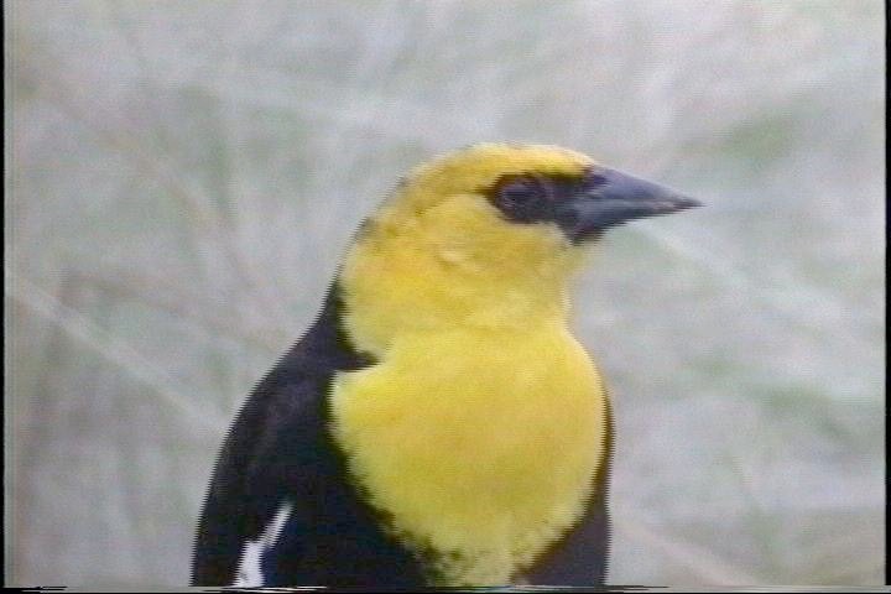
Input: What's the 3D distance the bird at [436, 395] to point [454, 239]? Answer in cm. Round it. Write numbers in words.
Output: Three centimetres
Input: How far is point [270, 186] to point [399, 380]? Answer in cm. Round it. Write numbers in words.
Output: Five centimetres
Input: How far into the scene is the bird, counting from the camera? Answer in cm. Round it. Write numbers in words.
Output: Thirty centimetres
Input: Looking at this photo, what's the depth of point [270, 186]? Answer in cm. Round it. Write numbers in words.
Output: Thirty-three centimetres
